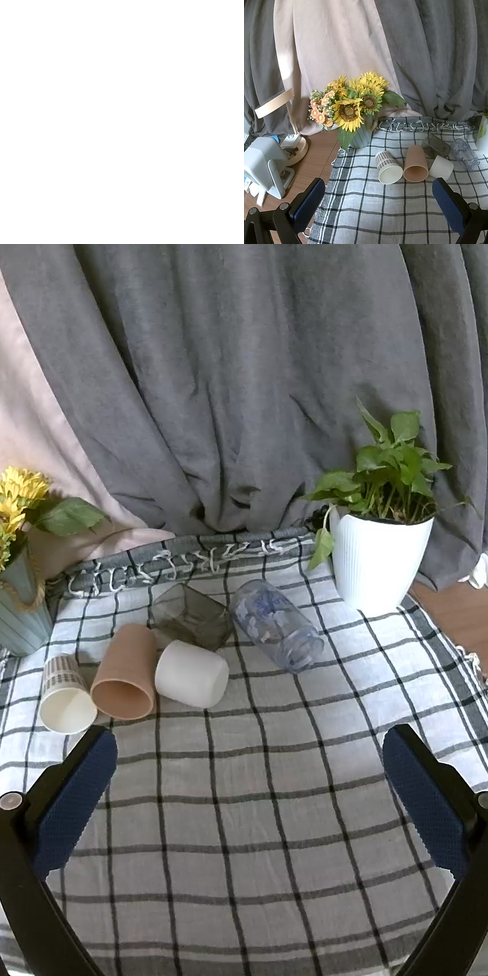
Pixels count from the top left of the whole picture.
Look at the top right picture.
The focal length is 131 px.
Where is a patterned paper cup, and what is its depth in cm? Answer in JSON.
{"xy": [387, 168], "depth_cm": 35.2}
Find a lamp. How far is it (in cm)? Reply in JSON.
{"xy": [295, 144], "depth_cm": 51.3}
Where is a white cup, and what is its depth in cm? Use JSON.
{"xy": [441, 167], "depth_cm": 34.5}
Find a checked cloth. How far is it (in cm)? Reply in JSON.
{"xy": [380, 220], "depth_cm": 29.7}
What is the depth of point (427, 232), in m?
0.25
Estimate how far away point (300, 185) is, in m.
0.40
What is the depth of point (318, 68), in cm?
41.1
